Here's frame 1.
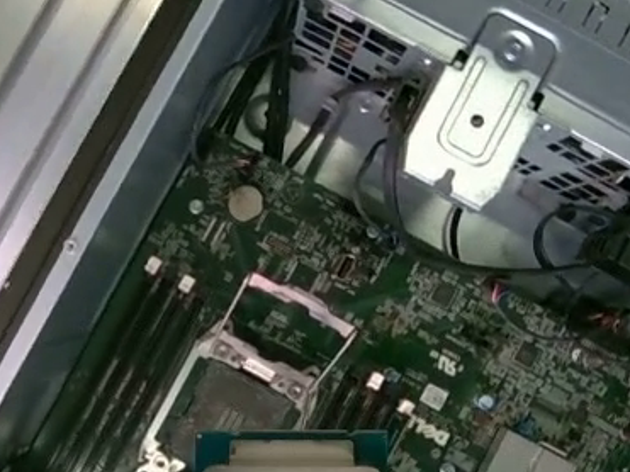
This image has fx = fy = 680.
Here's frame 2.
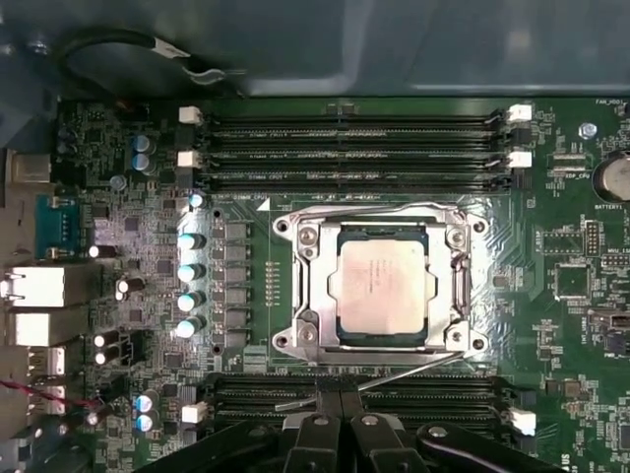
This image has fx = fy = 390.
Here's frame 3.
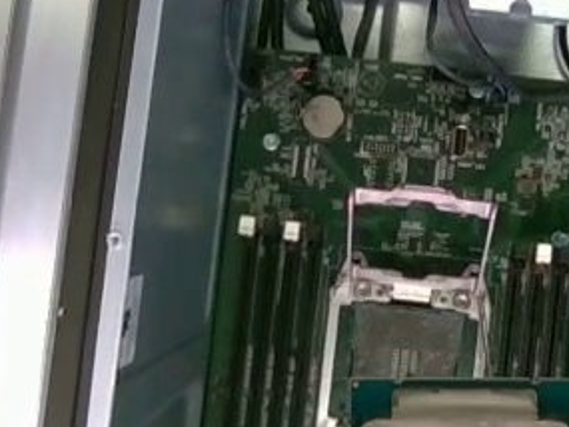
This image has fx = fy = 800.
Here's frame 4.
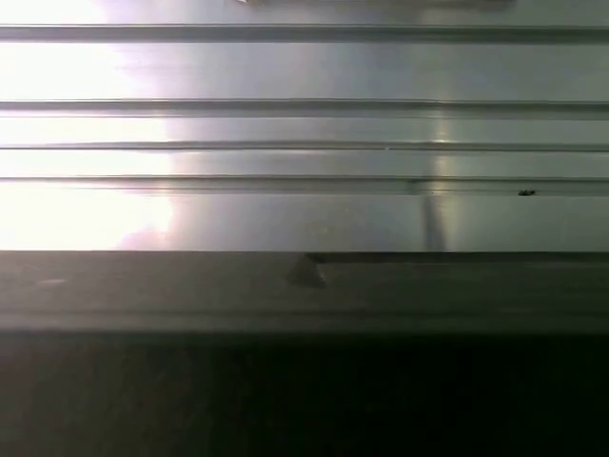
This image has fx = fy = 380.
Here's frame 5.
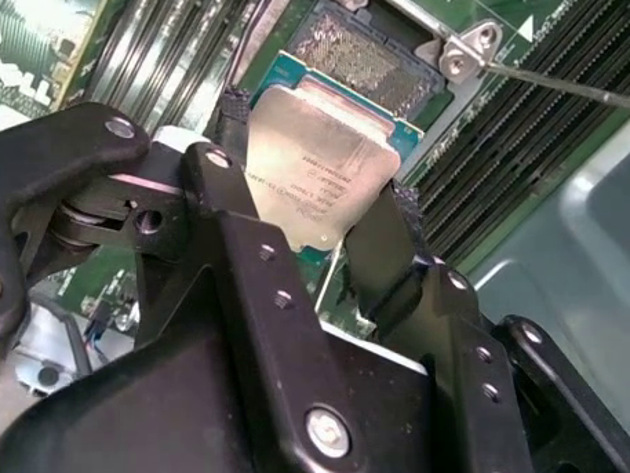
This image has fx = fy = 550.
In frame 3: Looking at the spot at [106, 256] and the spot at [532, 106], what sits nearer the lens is the spot at [106, 256].
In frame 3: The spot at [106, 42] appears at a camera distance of 236 mm.
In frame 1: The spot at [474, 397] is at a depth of 385 mm.
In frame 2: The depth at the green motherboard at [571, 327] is 185 mm.
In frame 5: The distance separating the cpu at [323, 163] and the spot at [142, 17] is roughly 78 mm.
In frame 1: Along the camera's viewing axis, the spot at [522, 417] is 388 mm out.
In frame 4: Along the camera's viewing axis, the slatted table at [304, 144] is 198 mm out.
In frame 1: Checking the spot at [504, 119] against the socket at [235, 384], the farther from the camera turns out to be the socket at [235, 384].
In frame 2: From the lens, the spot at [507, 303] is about 186 mm away.
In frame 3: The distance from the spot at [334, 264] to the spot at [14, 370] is 172 mm.
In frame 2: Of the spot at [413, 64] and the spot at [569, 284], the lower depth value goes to the spot at [413, 64].
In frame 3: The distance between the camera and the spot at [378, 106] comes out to 374 mm.
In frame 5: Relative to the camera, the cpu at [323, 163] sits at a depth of 146 mm.
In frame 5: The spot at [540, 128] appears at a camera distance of 196 mm.
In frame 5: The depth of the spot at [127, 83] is 177 mm.
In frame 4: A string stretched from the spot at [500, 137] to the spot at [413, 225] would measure 64 mm.
